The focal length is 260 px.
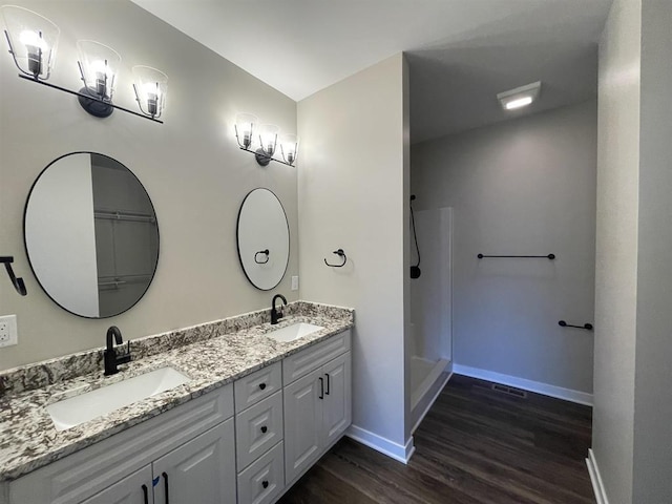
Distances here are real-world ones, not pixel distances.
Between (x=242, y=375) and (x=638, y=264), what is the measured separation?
1703mm

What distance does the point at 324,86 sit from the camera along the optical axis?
2.08m

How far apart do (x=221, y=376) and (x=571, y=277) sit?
9.46 feet

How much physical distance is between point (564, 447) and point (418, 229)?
7.18 feet

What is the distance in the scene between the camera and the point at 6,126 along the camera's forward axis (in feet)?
3.37

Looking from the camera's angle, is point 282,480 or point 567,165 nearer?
point 282,480

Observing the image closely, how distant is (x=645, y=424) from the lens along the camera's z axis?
104 centimetres

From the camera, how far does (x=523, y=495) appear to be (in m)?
1.50

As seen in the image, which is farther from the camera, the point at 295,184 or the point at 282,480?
the point at 295,184

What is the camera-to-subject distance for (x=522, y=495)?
150 centimetres

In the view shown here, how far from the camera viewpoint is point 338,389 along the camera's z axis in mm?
1834

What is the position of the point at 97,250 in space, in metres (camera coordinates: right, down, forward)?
(-1.14, -0.01, 1.26)

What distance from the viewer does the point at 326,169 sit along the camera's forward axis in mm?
2113

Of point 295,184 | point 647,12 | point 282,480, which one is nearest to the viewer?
point 647,12

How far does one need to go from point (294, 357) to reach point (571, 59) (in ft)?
8.59

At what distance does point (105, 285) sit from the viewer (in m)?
1.27

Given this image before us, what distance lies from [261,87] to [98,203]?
54.6 inches

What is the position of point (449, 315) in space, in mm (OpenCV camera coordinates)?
(1271, 709, 2955)

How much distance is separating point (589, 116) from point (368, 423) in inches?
122

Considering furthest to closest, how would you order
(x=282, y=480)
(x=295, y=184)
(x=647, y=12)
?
(x=295, y=184) → (x=282, y=480) → (x=647, y=12)

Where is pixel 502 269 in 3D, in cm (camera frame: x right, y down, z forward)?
(169, 18, 269)

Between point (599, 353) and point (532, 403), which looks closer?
point (599, 353)

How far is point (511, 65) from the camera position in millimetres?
1836
